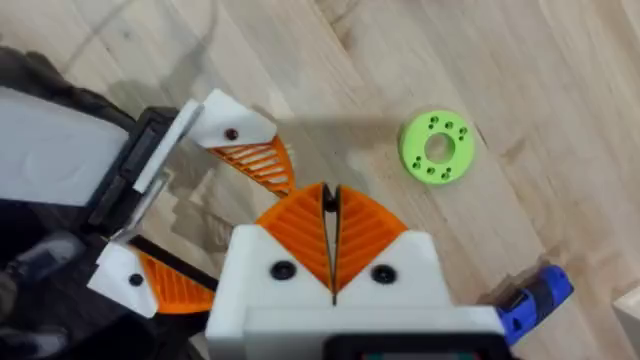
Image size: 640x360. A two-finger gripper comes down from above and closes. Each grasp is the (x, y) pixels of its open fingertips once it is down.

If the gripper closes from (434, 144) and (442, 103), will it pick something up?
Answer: Yes

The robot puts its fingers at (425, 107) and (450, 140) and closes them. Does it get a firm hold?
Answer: No

